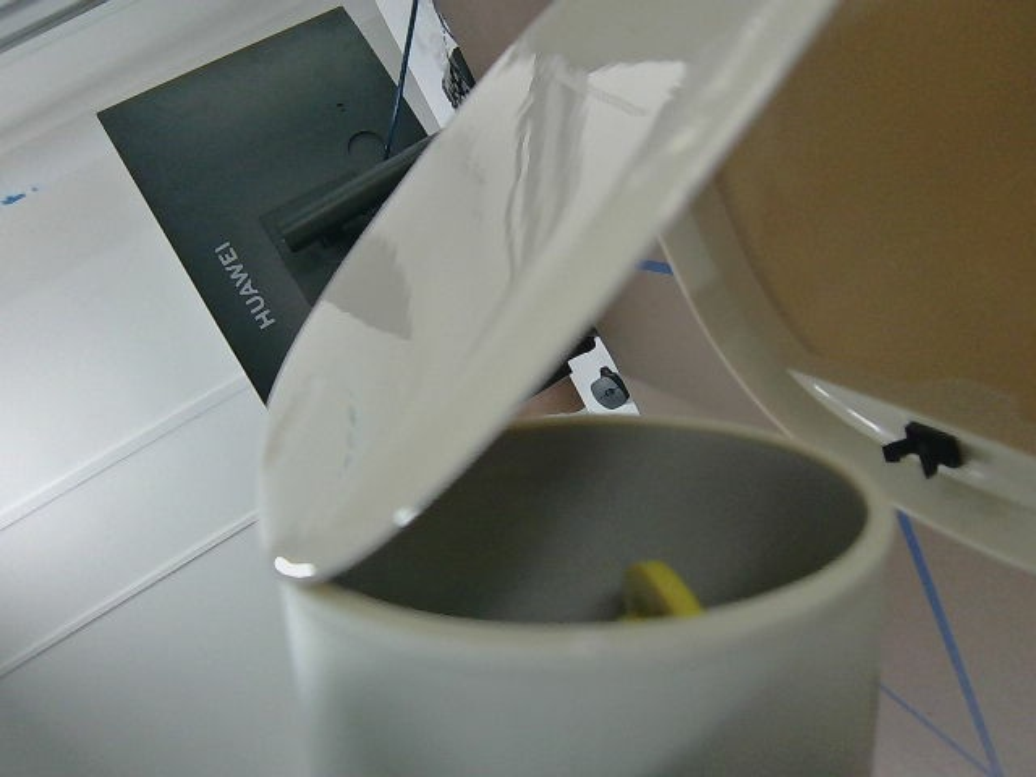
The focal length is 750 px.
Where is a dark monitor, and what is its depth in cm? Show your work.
Position in the image: (243, 243)
Edges: (180, 258), (416, 120)
Span in the image = sqrt((416 - 180)^2 + (258 - 120)^2) = 273 px
Real span: about 31.6 cm
Depth = focal length * real span / span in the image = 750 * 31.6 / 273 = 86.8 cm
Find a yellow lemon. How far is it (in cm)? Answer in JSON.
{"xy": [659, 590], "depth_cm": 12.7}
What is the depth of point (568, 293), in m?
0.08
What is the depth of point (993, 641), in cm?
43.4
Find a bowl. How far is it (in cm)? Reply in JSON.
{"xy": [534, 243], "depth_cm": 9.3}
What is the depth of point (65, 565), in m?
2.53
